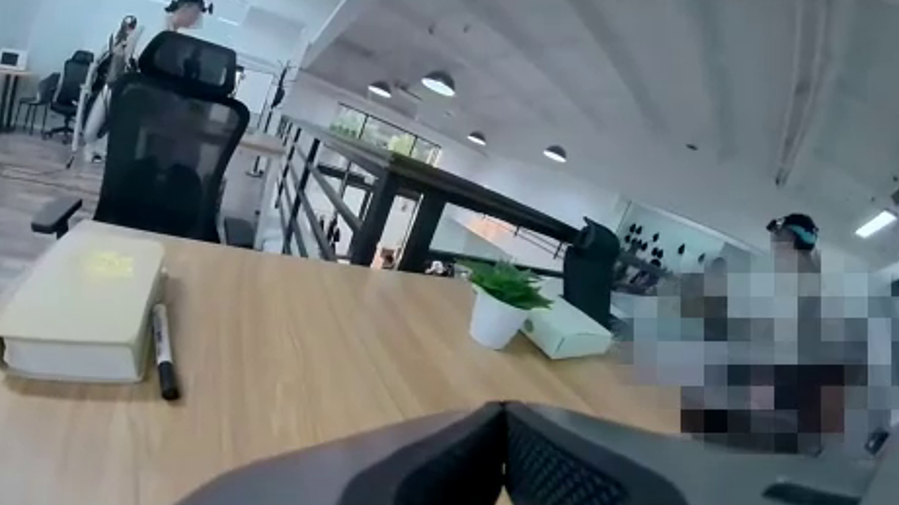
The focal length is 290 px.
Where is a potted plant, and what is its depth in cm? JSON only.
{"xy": [506, 291], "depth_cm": 50.0}
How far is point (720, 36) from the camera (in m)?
2.192
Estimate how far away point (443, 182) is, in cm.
76.9
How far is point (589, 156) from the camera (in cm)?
625.8
